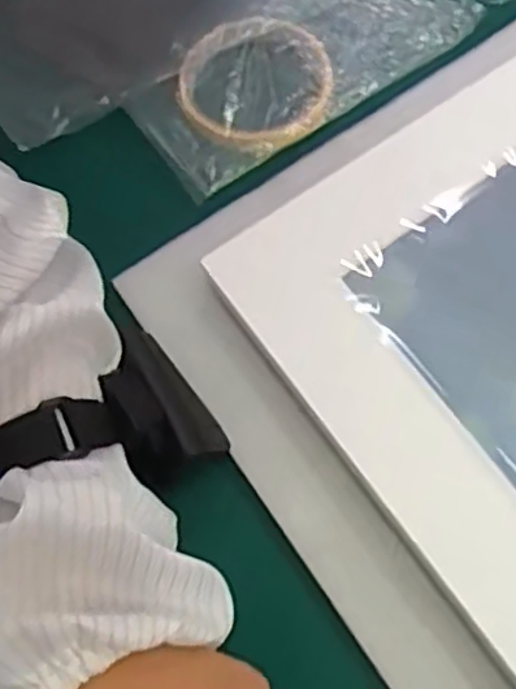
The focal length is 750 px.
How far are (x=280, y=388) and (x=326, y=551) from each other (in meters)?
0.079

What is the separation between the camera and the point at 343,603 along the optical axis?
1.101ft

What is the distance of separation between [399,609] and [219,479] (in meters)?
0.102

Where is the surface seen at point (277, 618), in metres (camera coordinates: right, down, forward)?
(0.011, 0.122, 0.343)

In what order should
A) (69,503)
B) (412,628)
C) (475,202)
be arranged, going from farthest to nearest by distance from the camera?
(475,202) > (412,628) > (69,503)

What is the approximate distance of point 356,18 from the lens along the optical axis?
1.429ft

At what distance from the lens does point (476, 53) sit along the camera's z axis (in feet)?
1.350

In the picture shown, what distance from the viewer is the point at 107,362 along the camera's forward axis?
35.6 cm

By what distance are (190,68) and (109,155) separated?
68 millimetres

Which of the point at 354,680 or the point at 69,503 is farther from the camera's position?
the point at 354,680

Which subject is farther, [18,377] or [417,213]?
[417,213]

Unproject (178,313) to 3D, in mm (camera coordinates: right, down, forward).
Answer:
(-37, -16, 380)

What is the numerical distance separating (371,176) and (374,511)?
0.165 m

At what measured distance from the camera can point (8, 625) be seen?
0.276 m

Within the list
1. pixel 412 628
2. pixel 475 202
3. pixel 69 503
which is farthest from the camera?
pixel 475 202

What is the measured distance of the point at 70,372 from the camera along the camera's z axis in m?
0.346

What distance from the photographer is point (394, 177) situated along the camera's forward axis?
1.221 ft

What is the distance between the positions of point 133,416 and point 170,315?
2.41 inches

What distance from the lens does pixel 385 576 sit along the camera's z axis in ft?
1.099

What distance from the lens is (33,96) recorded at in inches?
17.54

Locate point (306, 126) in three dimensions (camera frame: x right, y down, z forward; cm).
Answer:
(2.8, -12.2, 41.3)

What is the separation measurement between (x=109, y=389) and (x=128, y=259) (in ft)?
0.269
